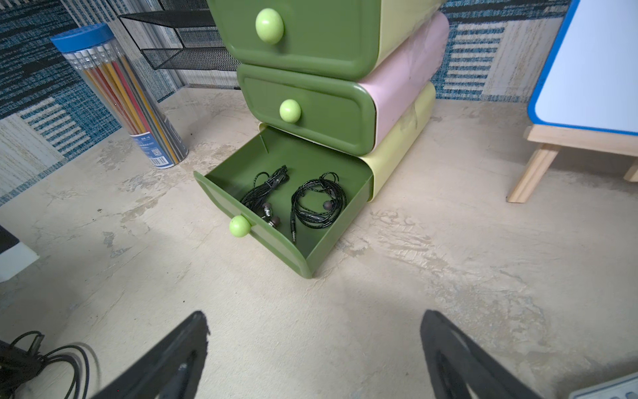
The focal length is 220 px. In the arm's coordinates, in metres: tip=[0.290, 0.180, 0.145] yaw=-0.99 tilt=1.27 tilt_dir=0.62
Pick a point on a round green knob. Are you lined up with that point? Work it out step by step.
Round green knob: at (269, 24)
Going straight down, the gripper lands at: (339, 385)
Gap right in the picture ≈ -0.031 m
Gap up in the picture ≈ 0.202 m
Picture right, in the arm's axes = (cos(yaw), sin(yaw)) = (cos(-0.99), sin(-0.99)) = (0.549, -0.836)
Picture up, in the arm's axes = (-sin(yaw), cos(yaw)) = (0.836, 0.549)
Move = gap right * picture right + gap up * picture up = -0.031 * (0.549, -0.836) + 0.202 * (0.836, 0.549) = (0.152, 0.137) m
Target = tip + move = (0.290, 0.180) + (0.152, 0.137) = (0.442, 0.317) m
Distance to move = sqrt(0.152^2 + 0.137^2) = 0.205 m
Lined up (within 0.02 m)? 0.205 >= 0.02, so no
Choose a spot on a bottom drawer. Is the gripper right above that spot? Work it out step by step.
Bottom drawer: at (275, 148)
Going straight down, the gripper lands at: (339, 385)
Gap right in the picture ≈ -0.086 m
Gap up in the picture ≈ 0.303 m
Picture right, in the arm's axes = (cos(yaw), sin(yaw)) = (cos(-0.99), sin(-0.99)) = (0.549, -0.836)
Picture up, in the arm's axes = (-sin(yaw), cos(yaw)) = (0.836, 0.549)
Move = gap right * picture right + gap up * picture up = -0.086 * (0.549, -0.836) + 0.303 * (0.836, 0.549) = (0.206, 0.238) m
Target = tip + move = (0.290, 0.180) + (0.206, 0.238) = (0.496, 0.418) m
Distance to move = sqrt(0.206^2 + 0.238^2) = 0.315 m
Lined up (within 0.02 m)? 0.315 >= 0.02, so no
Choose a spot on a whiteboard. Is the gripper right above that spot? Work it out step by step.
Whiteboard: at (577, 98)
Going straight down, the gripper lands at: (339, 385)
Gap right in the picture ≈ 0.240 m
Gap up in the picture ≈ 0.174 m
Picture right, in the arm's axes = (cos(yaw), sin(yaw)) = (cos(-0.99), sin(-0.99)) = (0.549, -0.836)
Picture up, in the arm's axes = (-sin(yaw), cos(yaw)) = (0.836, 0.549)
Move = gap right * picture right + gap up * picture up = 0.240 * (0.549, -0.836) + 0.174 * (0.836, 0.549) = (0.277, -0.105) m
Target = tip + move = (0.290, 0.180) + (0.277, -0.105) = (0.567, 0.075) m
Distance to move = sqrt(0.277^2 + (-0.105)^2) = 0.296 m
Lined up (within 0.02 m)? 0.296 >= 0.02, so no
